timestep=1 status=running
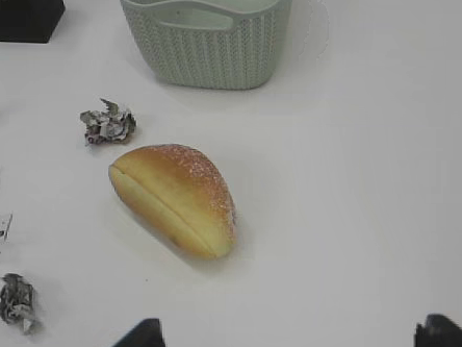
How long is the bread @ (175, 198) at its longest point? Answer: ~0.103 m
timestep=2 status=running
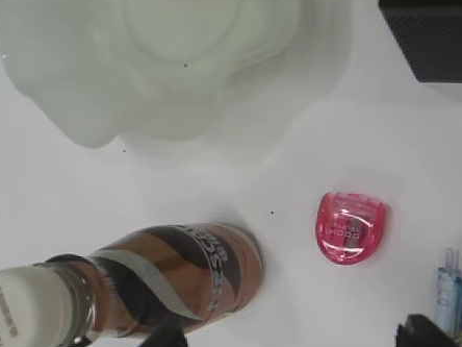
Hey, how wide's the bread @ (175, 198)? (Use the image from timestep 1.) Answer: ~0.066 m
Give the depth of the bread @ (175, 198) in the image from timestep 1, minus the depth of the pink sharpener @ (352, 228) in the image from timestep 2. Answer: 0.081 m
